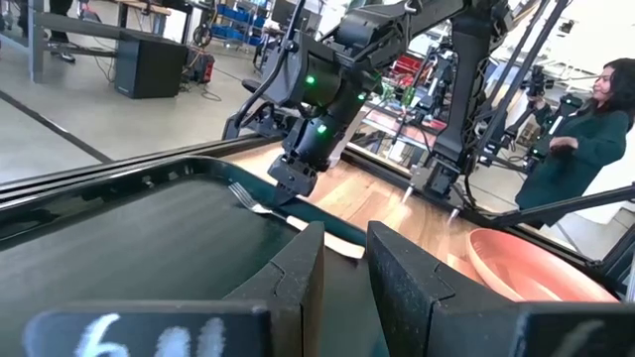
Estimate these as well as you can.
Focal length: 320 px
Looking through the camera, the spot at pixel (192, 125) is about 10 feet away.
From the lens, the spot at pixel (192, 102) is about 12 feet away.
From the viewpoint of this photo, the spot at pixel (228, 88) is 15 feet away.
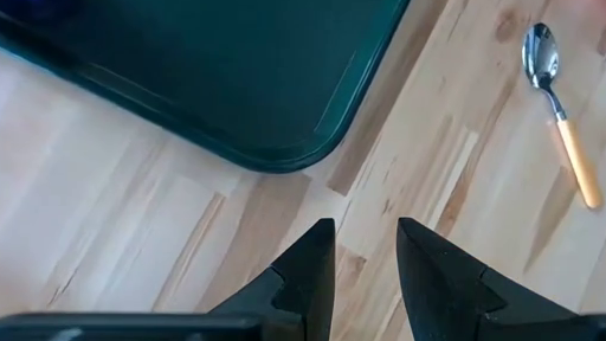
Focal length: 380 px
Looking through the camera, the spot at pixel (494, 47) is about 1 foot away.
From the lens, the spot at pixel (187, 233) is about 1 foot away.
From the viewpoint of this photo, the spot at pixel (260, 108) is 1 foot away.
